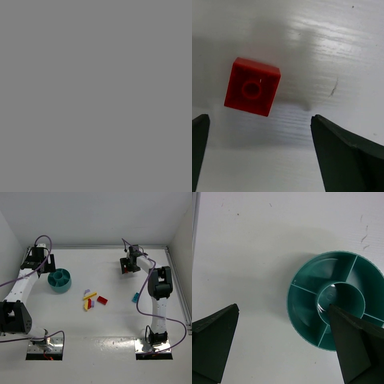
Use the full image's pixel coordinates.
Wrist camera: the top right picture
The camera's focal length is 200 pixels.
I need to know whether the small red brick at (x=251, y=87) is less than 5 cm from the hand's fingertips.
Yes.
